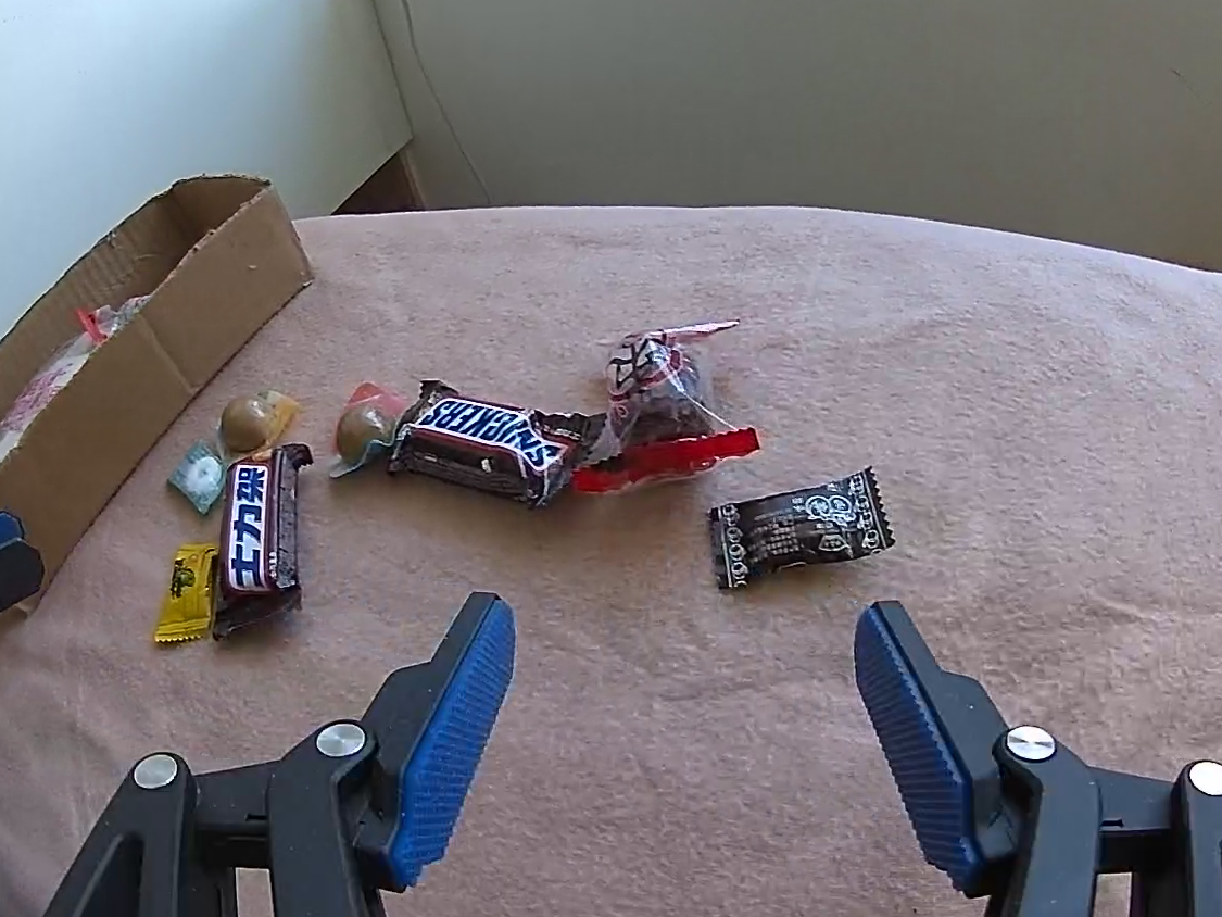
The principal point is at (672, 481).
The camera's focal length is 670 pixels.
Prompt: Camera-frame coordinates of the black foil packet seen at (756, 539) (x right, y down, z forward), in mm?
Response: (23, 29, 191)

